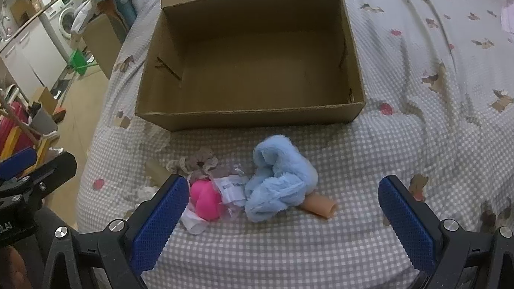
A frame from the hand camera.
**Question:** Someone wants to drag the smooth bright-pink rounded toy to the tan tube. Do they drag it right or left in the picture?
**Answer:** right

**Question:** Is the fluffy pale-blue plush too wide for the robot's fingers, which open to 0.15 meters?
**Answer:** no

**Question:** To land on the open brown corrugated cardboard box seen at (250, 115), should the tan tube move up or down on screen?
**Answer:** up

